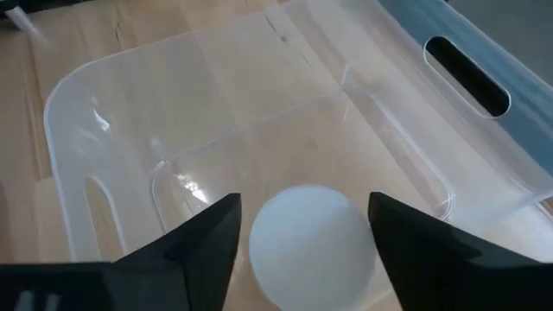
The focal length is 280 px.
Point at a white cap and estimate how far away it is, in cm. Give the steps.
Location: (313, 244)
Edges: (249, 247), (375, 247)
Span in the image = 375 - 249 = 126 px
True span ~ 4.2 cm
Distance = focal length * true span / span in the image = 280 * 4.2 / 126 = 9.3 cm
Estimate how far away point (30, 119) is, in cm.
18.6
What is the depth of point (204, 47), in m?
0.224
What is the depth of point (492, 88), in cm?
21.6
